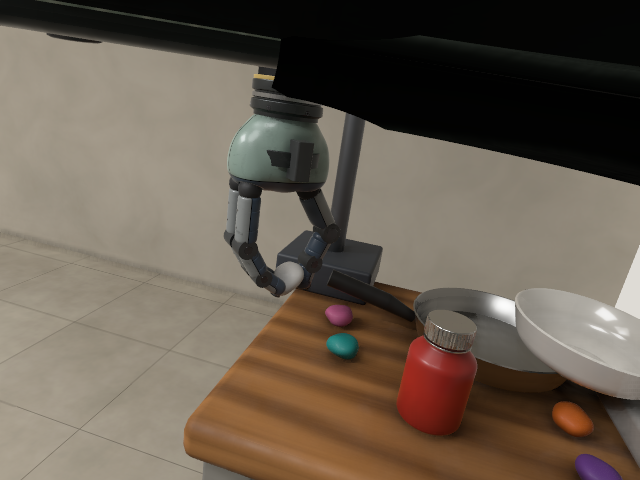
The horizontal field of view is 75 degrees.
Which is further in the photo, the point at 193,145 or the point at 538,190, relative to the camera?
the point at 193,145

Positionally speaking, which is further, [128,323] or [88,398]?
[128,323]

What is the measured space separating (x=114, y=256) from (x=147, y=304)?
60.8cm

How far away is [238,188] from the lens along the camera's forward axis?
0.339 m

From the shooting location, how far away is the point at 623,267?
186.8 cm

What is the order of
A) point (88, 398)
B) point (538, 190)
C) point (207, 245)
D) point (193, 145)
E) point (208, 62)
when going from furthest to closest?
1. point (207, 245)
2. point (193, 145)
3. point (208, 62)
4. point (538, 190)
5. point (88, 398)

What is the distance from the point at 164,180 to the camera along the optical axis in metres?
2.355

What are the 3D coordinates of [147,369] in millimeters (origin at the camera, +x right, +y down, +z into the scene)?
(-696, 522, 1692)

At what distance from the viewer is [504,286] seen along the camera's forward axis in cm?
202.5

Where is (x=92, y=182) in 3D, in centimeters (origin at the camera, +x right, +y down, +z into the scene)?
(-134.8, -34.1, 248.5)

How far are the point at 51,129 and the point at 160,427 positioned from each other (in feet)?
6.391

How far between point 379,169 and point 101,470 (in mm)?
1594

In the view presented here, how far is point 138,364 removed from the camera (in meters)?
1.713

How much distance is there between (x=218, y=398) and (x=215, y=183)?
6.597 ft

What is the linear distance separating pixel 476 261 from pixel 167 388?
148.0cm

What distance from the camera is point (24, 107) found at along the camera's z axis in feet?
8.094

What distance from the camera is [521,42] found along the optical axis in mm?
32

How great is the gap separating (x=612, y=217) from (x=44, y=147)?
3.032 m

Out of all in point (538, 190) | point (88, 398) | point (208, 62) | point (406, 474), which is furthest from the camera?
point (208, 62)

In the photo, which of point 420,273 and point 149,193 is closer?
point 420,273

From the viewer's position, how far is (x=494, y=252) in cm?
199.5

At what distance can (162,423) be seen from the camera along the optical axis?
1.438 meters

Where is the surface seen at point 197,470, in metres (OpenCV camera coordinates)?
(-0.375, 0.705, 1.283)
